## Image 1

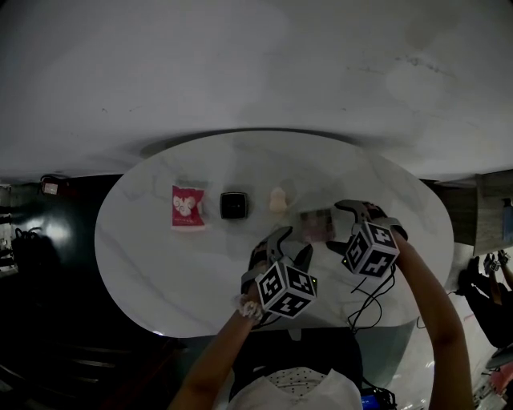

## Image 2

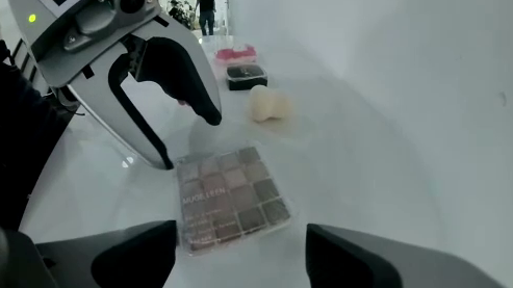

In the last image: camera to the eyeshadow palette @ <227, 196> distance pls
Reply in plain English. The scene depth at the eyeshadow palette @ <227, 196> is 12.5 centimetres.
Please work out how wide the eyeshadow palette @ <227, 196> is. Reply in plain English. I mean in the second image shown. The estimated width of the eyeshadow palette @ <227, 196> is 8.3 centimetres.
